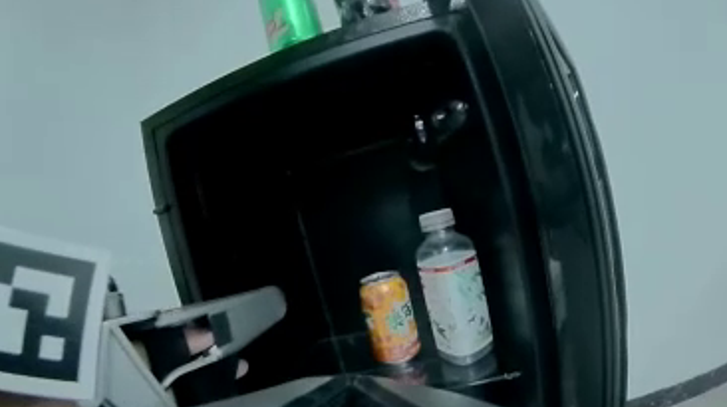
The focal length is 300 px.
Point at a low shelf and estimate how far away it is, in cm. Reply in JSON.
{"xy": [491, 376], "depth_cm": 28.7}
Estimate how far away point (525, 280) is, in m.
0.230
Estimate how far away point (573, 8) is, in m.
0.576
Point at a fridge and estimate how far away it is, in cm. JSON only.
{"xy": [261, 193], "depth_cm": 46.0}
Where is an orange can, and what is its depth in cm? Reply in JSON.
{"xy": [392, 320], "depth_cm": 35.9}
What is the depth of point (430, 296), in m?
0.337
